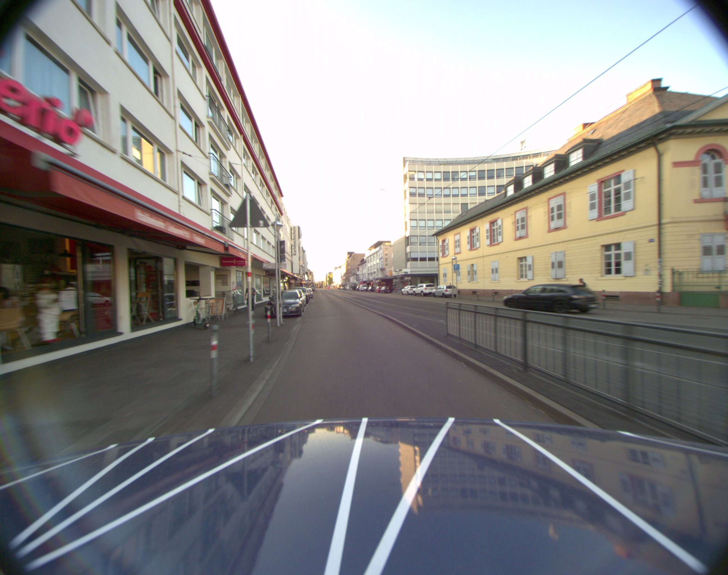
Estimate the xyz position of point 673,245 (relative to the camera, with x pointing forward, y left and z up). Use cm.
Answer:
(1311, -1583, 229)

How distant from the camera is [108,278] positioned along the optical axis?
21.9 ft

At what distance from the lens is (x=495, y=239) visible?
87.7ft

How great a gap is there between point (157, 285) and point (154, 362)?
4140 mm

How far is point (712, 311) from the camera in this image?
11.2m

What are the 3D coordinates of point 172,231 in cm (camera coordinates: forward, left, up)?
(486, 367, 112)

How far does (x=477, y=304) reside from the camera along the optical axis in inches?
765

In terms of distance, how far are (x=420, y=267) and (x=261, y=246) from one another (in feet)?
111

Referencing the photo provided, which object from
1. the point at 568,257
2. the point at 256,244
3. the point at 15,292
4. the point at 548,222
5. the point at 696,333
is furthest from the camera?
the point at 256,244

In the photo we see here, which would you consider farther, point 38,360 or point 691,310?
point 691,310

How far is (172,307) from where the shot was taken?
404 inches

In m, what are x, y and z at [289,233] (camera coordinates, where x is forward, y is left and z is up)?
(49.01, 14.62, 10.91)

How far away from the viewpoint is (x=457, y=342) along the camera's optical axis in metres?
6.13

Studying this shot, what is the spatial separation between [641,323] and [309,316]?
1430 centimetres

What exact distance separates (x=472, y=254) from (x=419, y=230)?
2237 cm

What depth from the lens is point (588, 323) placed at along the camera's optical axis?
9099 mm

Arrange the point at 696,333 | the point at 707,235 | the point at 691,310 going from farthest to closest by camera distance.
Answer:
the point at 707,235 > the point at 691,310 > the point at 696,333

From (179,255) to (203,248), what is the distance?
503cm

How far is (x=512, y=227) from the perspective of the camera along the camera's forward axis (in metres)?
23.7

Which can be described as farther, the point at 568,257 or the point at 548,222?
the point at 548,222

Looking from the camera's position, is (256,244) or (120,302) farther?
(256,244)

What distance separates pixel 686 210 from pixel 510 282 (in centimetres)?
1186

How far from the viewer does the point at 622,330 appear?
25.2ft
